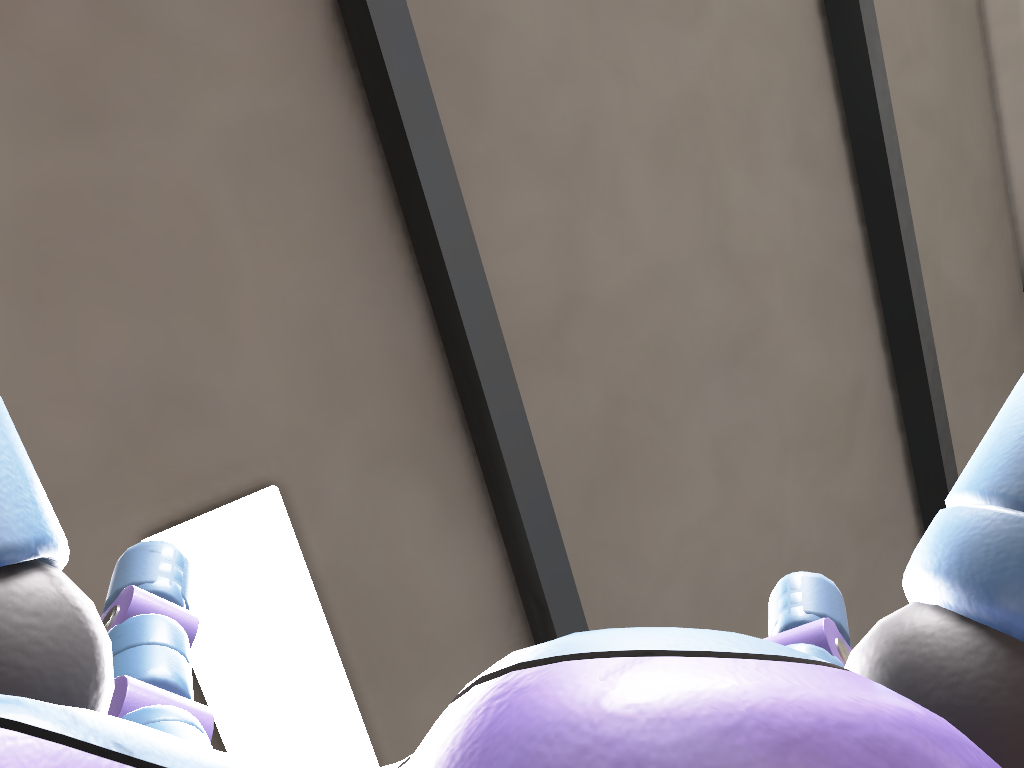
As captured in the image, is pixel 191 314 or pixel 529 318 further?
pixel 529 318

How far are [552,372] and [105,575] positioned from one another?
1.192 metres

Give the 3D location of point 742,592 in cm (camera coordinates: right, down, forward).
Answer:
(80.3, 72.6, 252.9)

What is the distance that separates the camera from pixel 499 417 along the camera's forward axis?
70.63 inches

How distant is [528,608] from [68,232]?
4.586 feet

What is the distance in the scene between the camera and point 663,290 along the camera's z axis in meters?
2.319

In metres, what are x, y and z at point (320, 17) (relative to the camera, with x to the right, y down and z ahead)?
(-0.448, -0.858, 1.698)

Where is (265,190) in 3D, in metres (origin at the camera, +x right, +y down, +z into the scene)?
(-0.553, -0.434, 1.628)

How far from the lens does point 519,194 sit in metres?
2.010

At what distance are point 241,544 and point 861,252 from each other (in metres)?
2.584

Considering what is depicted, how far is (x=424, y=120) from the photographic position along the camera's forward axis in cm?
168.1

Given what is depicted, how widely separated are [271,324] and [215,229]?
233mm

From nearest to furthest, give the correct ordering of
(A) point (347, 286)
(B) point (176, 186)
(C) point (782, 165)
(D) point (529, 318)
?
(B) point (176, 186) < (A) point (347, 286) < (D) point (529, 318) < (C) point (782, 165)

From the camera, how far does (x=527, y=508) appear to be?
72.44 inches

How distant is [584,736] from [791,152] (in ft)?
9.780

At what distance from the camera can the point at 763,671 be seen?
0.034 meters

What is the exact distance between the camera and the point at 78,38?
1428 mm

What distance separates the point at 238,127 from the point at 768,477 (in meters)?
2.039

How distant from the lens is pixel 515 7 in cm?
200.4

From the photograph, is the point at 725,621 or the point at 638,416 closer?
the point at 638,416

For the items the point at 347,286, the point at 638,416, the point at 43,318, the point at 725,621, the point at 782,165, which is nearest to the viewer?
the point at 43,318

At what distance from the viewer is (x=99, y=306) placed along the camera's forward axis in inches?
56.97

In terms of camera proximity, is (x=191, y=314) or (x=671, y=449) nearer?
(x=191, y=314)
